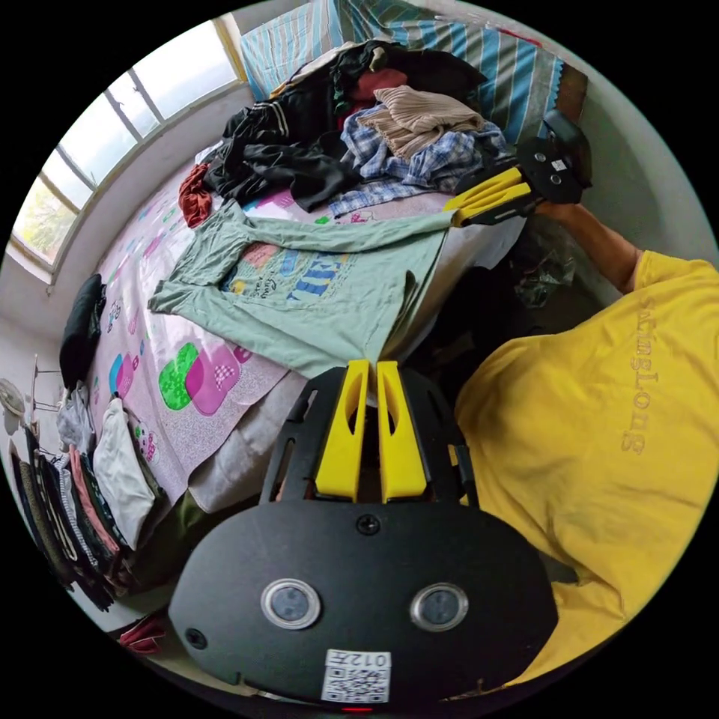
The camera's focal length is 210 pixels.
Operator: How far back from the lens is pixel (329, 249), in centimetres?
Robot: 35.6 centimetres
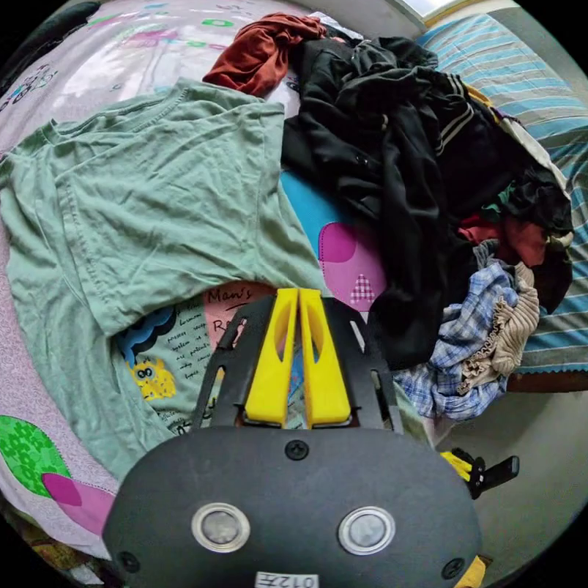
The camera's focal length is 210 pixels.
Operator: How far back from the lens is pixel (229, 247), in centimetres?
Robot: 18.9 centimetres
